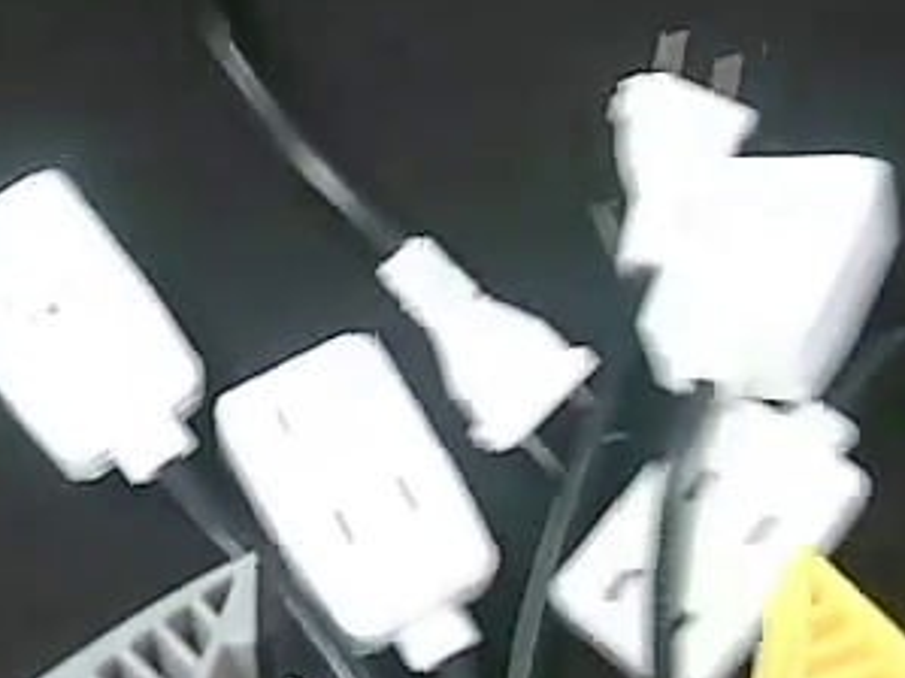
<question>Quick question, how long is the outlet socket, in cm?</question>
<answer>5.6 centimetres.</answer>
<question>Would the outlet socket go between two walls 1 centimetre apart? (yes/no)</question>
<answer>No.</answer>
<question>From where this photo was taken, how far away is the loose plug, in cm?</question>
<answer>23.8 centimetres.</answer>
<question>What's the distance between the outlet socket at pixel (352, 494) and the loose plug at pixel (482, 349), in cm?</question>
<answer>3.7 centimetres.</answer>
